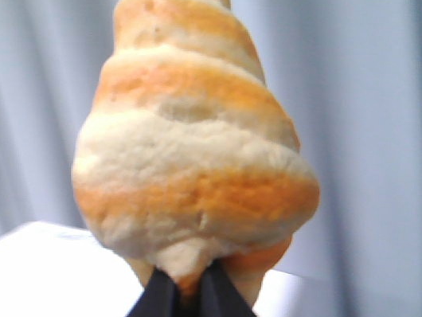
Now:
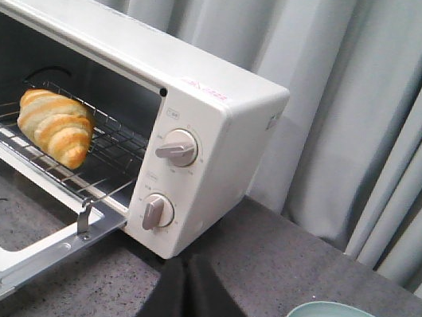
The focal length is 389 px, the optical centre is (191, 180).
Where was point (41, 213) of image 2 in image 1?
out of view
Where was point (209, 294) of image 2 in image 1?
on the gripper
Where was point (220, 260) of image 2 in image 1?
out of view
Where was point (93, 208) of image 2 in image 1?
out of view
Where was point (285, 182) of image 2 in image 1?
out of view
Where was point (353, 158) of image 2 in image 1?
[407, 297]
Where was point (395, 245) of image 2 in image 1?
out of view
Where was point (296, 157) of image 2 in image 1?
[337, 311]
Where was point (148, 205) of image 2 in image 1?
out of view
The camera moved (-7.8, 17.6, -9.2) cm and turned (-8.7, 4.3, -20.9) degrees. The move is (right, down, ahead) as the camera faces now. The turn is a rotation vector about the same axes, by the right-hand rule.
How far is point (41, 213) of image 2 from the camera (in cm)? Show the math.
In image 1: out of view, so can't triangulate
Estimated depth: about 45.4 cm
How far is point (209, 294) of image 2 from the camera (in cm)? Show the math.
In image 1: it moves with the camera, so can't triangulate
Estimated depth: about 8.9 cm
